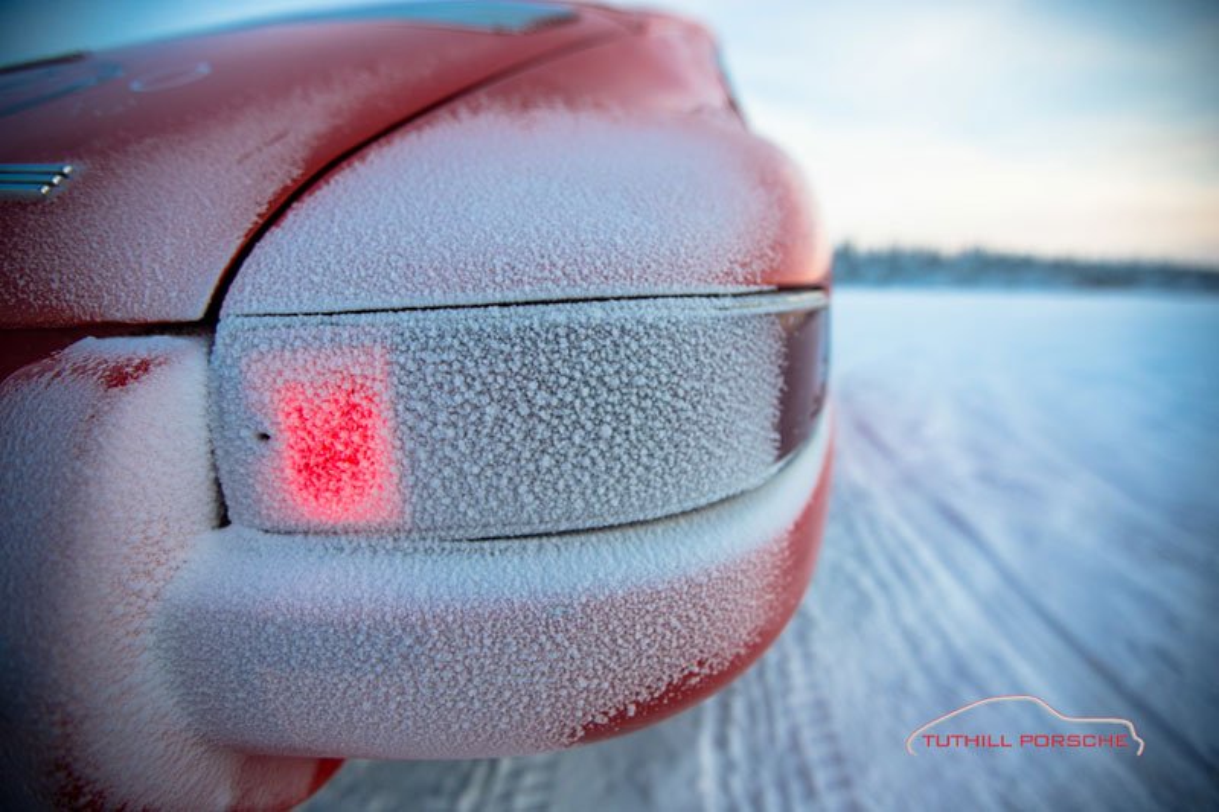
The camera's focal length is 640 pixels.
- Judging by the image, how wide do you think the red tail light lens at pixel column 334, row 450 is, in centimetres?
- 6.2 centimetres
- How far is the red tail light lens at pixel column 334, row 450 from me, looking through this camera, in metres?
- Maybe 0.362 metres.
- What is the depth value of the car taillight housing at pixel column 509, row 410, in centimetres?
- Somewhere near 35.3 centimetres.
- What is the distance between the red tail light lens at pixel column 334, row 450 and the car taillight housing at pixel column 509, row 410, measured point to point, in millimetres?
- approx 103 millimetres
